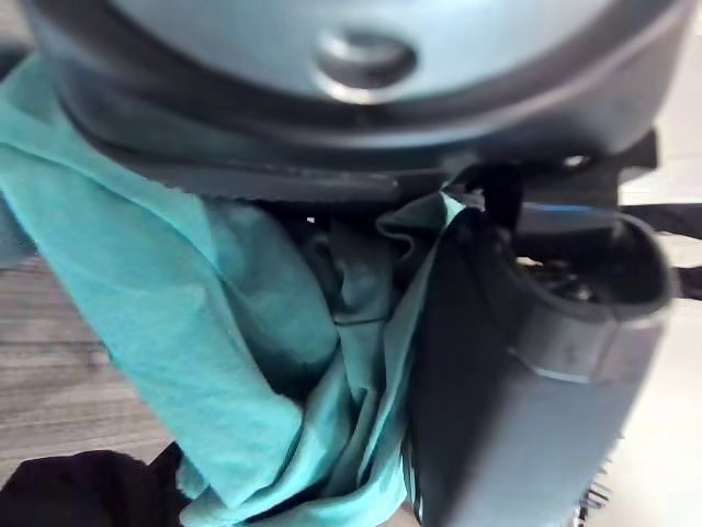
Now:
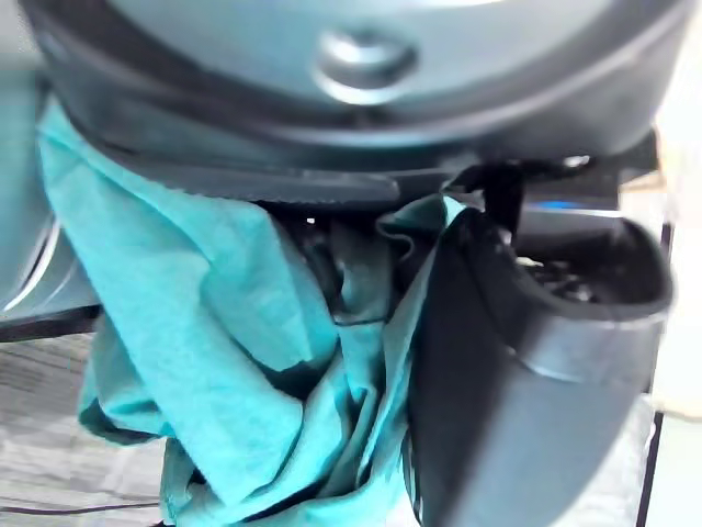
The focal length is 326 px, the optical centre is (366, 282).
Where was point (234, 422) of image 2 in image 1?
moved
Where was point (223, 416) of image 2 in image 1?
moved
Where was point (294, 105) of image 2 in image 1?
moved
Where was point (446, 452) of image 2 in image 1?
on the gripper
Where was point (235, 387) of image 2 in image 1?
moved
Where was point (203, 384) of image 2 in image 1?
moved
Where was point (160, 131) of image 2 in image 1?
on the gripper
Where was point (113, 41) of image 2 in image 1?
on the gripper
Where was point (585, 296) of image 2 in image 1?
on the gripper
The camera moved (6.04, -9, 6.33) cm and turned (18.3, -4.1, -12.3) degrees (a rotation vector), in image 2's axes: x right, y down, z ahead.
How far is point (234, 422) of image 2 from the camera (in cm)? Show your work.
Match in image 1: it moved, so can't triangulate
Depth by eye ≈ 7.4 cm
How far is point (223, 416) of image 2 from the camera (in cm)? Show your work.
Match in image 1: it moved, so can't triangulate
Depth by eye ≈ 7.3 cm
